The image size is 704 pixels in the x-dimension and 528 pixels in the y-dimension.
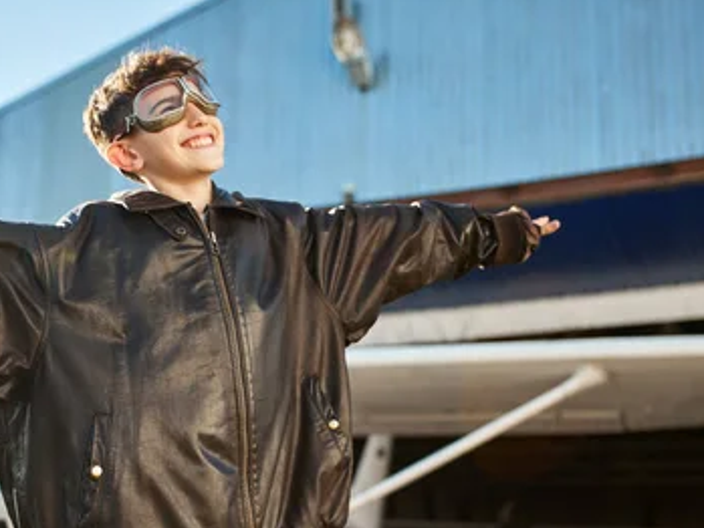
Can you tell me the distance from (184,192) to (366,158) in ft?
26.1

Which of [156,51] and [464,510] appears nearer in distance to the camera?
[156,51]

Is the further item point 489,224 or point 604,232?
point 604,232

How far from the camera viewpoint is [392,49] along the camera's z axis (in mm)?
9723

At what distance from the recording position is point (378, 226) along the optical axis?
1.75 m

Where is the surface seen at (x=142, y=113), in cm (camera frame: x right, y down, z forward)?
(-37, -27, 172)

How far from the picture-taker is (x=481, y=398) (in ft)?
18.8

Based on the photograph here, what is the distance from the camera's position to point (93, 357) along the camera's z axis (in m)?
1.45

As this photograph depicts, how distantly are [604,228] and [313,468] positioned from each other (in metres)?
6.80

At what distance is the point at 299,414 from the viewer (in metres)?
1.56

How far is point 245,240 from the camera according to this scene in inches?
64.5

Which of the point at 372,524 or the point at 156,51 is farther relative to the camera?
the point at 372,524

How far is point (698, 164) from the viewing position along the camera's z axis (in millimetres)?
6877

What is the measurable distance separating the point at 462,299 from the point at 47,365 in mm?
7316

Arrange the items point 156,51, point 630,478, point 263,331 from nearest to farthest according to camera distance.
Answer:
1. point 263,331
2. point 156,51
3. point 630,478

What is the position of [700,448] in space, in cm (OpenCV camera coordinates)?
(514, 274, 1480)

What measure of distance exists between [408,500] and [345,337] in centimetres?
1671

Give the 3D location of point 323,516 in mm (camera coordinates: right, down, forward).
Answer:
(-45, 402, 1535)

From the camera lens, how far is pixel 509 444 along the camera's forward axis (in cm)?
1468

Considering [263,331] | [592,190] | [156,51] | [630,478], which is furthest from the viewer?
[630,478]

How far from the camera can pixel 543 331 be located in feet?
27.2

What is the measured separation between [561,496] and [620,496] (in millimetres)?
1017

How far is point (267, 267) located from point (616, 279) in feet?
22.5
